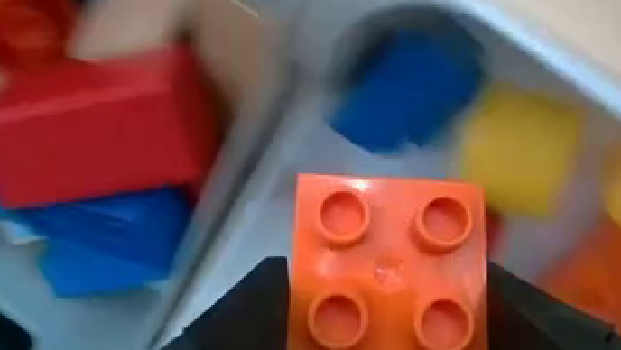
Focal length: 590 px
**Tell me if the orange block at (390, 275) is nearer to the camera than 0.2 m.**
Yes

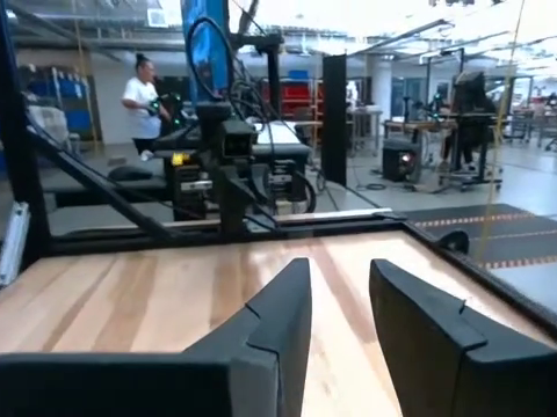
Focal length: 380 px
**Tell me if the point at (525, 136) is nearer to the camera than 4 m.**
No

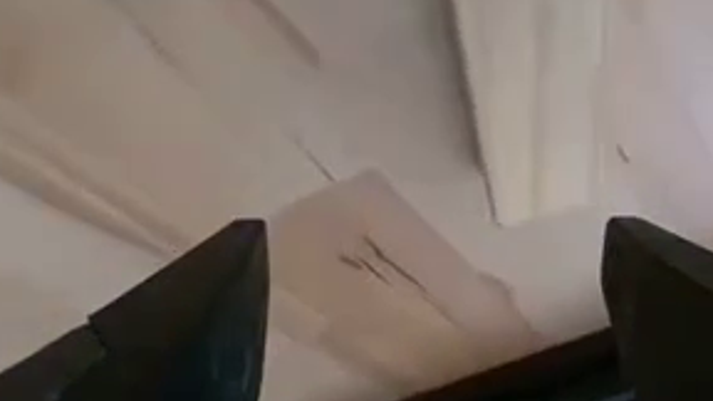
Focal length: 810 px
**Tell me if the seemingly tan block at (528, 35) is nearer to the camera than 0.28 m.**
Yes

